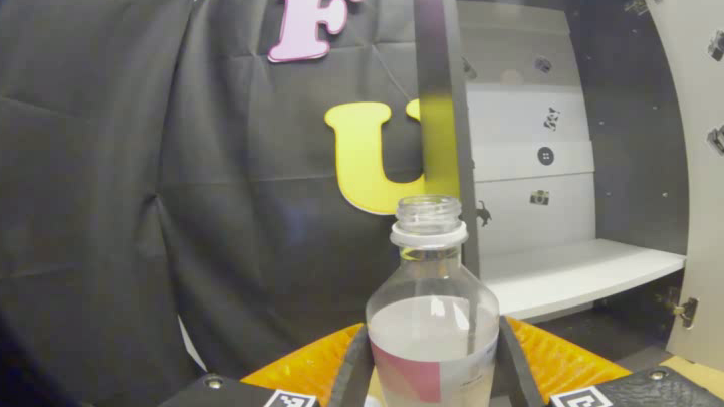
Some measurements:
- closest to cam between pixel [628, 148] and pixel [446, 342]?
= pixel [446, 342]
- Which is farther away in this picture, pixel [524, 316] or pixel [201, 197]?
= pixel [201, 197]
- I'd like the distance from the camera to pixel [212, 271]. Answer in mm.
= 769
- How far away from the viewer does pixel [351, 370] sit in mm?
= 108
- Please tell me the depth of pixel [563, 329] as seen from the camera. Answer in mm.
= 538
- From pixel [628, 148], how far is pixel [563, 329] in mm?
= 450
